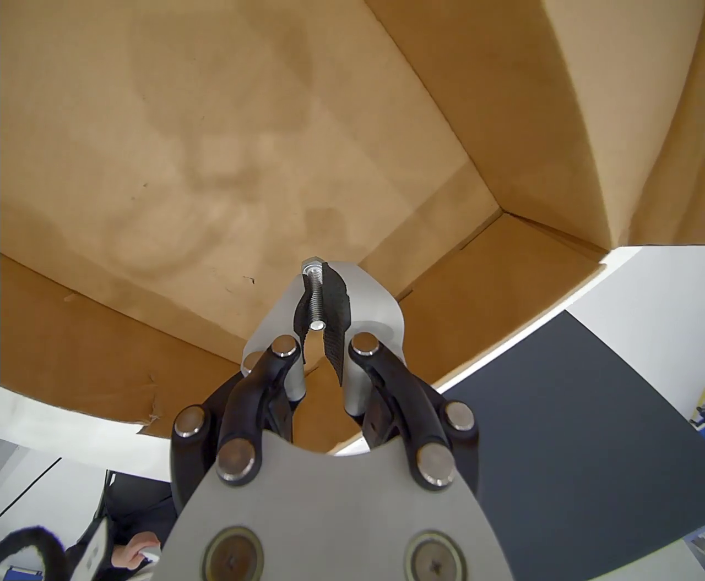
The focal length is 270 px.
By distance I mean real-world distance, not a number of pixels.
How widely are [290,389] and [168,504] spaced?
1.175 meters

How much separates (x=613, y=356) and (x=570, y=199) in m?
0.791

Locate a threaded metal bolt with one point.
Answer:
(316, 300)

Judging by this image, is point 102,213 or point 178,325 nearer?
point 102,213

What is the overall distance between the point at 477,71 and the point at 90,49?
0.143m

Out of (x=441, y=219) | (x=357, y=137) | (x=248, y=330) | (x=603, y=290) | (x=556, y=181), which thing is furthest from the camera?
(x=603, y=290)

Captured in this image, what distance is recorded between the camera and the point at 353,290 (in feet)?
0.342

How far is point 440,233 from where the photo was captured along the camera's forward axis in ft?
0.521

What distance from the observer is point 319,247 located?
0.153 metres

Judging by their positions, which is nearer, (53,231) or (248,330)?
(53,231)

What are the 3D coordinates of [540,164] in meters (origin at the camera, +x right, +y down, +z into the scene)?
(0.080, -0.047, 0.100)

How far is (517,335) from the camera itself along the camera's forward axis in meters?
0.121

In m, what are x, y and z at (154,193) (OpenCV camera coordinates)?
(-0.088, -0.043, 0.125)

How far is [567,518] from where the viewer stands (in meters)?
0.493

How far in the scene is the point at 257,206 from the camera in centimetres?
13.5

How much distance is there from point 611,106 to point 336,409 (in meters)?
0.191

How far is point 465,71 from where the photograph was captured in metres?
0.089

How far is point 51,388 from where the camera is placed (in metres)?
0.111
